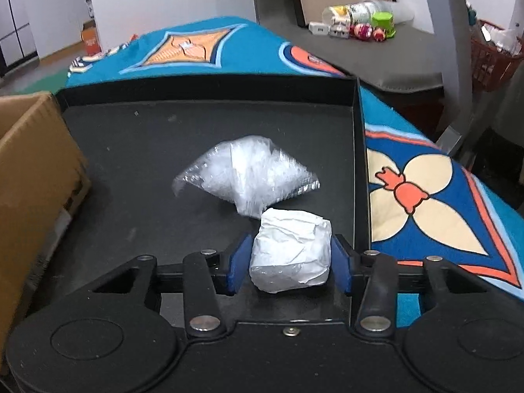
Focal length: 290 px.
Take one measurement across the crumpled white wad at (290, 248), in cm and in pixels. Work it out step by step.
Real span ~ 3.8 cm
Edges: (288, 290), (293, 210)
Span in the image = sqrt((293 - 288)**2 + (290 - 210)**2) = 80 px
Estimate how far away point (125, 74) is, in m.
0.404
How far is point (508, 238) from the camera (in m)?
0.175
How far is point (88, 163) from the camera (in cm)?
24.4
